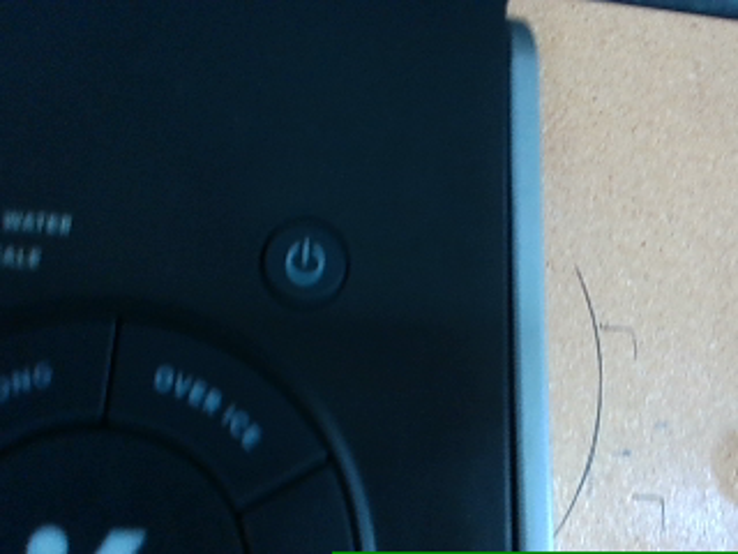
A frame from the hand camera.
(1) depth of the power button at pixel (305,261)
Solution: About 0.100 m
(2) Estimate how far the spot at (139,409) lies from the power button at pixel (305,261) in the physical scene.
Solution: About 0.029 m
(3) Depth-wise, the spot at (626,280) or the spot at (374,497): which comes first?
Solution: The spot at (374,497)
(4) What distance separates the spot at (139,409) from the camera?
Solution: About 0.090 m
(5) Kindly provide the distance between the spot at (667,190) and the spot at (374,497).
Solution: About 0.431 m
